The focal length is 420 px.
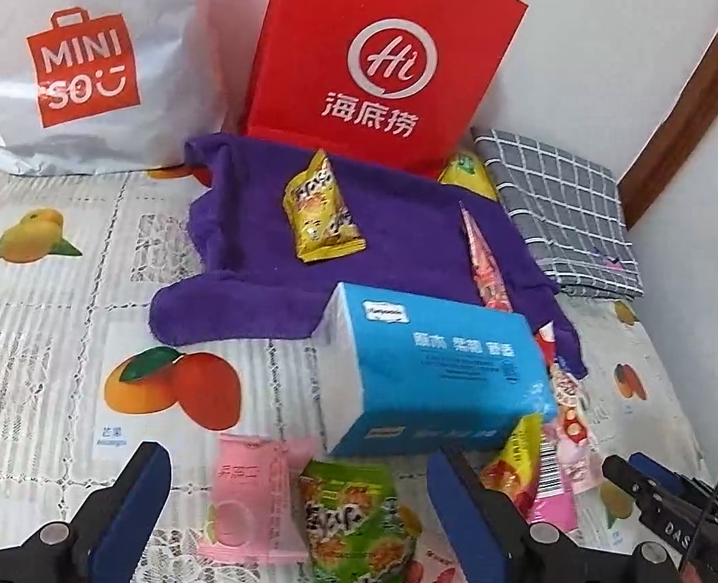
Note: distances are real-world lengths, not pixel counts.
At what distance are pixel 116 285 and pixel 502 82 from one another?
1.706 feet

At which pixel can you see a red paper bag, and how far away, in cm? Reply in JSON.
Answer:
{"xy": [381, 51], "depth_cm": 33.9}

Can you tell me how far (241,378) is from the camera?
0.244 m

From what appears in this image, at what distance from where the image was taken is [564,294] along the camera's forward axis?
1.618ft

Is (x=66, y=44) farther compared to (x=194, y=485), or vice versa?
(x=66, y=44)

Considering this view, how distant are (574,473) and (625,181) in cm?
63.3

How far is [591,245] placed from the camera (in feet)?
1.830

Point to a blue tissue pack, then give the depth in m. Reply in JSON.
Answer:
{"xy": [432, 374], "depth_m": 0.225}

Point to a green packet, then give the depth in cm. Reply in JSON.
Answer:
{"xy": [357, 537], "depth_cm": 16.6}

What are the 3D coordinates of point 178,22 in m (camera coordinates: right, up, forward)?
(-0.125, 0.210, 0.248)

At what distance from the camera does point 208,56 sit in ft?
1.003

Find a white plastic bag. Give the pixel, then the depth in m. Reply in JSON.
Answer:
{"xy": [82, 24], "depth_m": 0.215}

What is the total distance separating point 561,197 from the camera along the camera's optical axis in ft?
1.847

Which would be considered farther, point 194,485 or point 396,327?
point 396,327

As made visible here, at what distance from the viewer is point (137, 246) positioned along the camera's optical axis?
280 millimetres

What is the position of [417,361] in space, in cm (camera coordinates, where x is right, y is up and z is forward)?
(3.3, -3.8, 22.6)

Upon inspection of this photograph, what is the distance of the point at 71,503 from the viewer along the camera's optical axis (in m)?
0.151

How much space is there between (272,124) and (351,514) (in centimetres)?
34.8

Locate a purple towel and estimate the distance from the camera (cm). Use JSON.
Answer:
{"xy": [252, 249], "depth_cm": 32.0}

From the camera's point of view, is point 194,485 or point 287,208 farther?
point 287,208

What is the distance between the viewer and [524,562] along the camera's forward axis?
65 mm

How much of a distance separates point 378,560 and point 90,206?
1.087 feet

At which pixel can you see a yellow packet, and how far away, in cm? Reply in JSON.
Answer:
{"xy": [320, 208], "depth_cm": 32.7}
